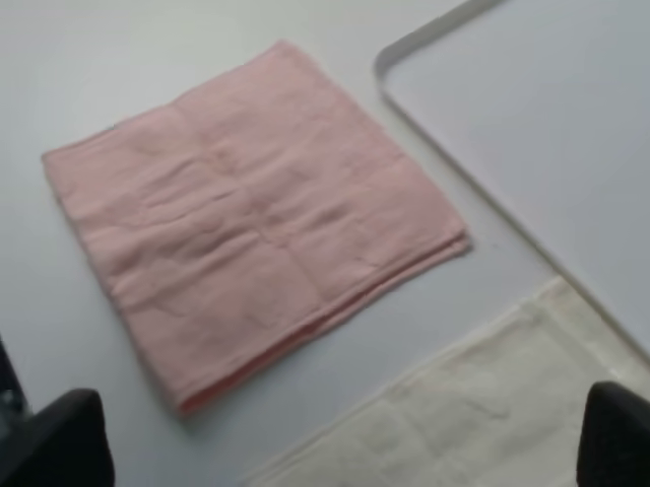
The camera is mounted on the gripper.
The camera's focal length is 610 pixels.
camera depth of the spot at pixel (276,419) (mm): 384
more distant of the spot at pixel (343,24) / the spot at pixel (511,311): spot at pixel (343,24)
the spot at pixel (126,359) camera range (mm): 414
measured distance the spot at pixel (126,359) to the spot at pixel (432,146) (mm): 273
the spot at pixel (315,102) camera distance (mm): 507
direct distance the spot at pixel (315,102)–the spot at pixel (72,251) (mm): 223
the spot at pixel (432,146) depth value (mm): 476
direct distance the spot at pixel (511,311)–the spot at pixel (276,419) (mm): 167
